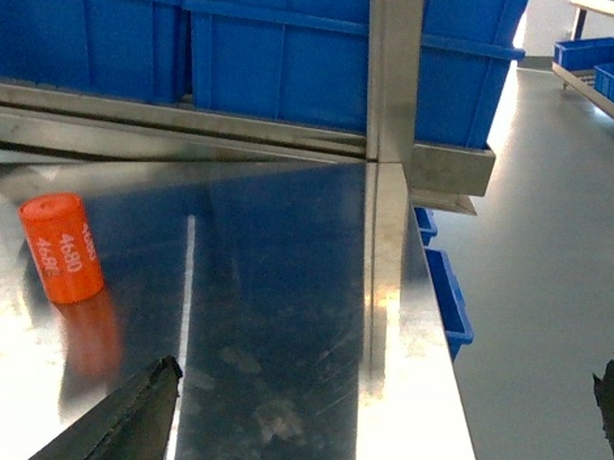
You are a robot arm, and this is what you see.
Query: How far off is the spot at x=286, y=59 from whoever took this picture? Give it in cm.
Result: approximately 76.0 cm
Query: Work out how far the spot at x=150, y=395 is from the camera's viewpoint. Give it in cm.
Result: approximately 9.1 cm
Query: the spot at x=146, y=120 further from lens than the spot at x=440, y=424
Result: yep
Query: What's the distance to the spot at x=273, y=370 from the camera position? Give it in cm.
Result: approximately 37.4 cm
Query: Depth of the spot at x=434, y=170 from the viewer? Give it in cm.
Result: approximately 79.2 cm
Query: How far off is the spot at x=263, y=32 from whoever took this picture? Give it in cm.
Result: approximately 74.4 cm
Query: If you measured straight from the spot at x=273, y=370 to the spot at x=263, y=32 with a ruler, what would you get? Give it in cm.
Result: approximately 52.9 cm
